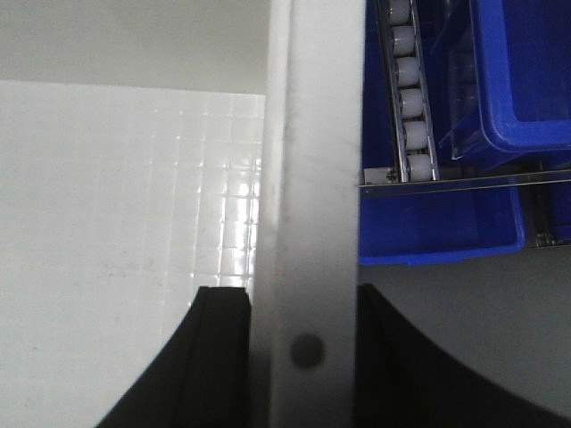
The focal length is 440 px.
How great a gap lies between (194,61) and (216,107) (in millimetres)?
47

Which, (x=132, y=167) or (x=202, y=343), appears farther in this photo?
(x=132, y=167)

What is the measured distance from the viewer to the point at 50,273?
1.000ft

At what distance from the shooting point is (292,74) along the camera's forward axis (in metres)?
0.08

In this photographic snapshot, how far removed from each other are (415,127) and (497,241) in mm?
529

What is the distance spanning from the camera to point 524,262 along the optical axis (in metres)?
1.09

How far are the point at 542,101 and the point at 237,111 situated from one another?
0.32 metres

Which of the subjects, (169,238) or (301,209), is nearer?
(301,209)

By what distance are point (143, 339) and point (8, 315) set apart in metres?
0.10

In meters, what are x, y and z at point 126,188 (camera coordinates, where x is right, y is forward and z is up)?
(-0.112, 0.311, 0.007)

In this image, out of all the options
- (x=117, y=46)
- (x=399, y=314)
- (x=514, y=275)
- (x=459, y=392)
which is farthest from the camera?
(x=514, y=275)

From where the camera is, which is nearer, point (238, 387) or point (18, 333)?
point (238, 387)

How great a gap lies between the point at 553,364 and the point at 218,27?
112.7 cm

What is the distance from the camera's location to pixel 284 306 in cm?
6.9

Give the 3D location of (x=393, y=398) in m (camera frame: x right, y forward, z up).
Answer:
(0.019, 0.077, -0.035)

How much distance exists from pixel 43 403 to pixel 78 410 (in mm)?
25

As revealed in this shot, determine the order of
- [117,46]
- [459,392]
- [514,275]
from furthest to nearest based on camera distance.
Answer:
[514,275]
[117,46]
[459,392]

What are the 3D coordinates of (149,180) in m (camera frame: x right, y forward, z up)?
(-0.095, 0.309, 0.013)

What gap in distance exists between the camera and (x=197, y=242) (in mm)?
304

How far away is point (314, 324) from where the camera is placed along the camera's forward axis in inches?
2.69

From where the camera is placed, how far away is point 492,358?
104.1 cm

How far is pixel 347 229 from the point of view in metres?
0.07

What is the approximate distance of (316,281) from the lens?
0.07 m
